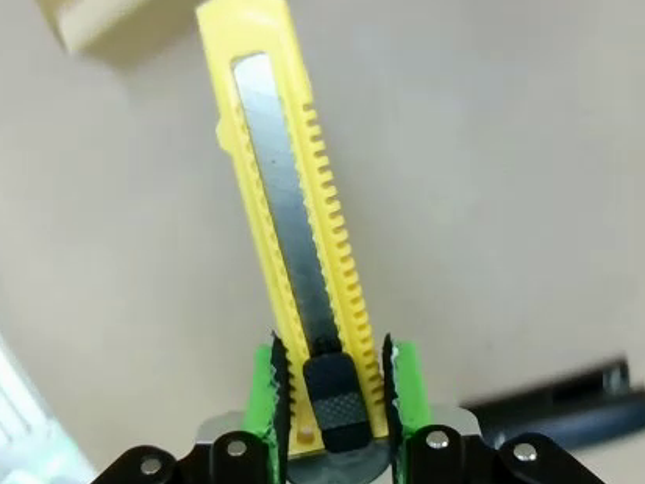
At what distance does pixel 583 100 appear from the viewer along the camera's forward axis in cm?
30.6

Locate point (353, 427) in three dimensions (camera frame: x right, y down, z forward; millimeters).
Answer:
(8, 47, 139)

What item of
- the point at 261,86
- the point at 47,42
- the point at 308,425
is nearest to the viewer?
the point at 261,86

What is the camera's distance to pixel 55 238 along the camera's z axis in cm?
31.1

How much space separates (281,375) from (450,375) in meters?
0.225

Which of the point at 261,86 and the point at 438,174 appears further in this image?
the point at 438,174

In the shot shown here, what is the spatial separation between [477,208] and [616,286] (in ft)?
0.362

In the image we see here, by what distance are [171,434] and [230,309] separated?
0.309 ft

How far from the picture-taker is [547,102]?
0.306 meters

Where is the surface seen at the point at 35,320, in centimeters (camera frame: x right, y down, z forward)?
(-17.7, 5.0, 32.1)

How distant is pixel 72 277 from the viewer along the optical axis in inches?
12.46

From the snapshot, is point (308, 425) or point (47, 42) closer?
point (308, 425)

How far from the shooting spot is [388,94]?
303 mm

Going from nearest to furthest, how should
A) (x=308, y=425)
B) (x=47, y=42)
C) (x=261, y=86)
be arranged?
1. (x=261, y=86)
2. (x=308, y=425)
3. (x=47, y=42)

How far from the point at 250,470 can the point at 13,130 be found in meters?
0.282

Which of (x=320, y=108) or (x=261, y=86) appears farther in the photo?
(x=320, y=108)

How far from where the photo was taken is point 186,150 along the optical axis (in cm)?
30.5

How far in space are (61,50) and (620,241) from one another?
35.5cm

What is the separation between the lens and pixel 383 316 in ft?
1.075

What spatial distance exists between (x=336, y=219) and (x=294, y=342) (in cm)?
3.2

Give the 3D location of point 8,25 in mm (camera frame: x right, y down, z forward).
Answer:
(-187, -126, 285)

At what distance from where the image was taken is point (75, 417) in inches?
13.16

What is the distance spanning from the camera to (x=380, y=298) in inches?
12.82
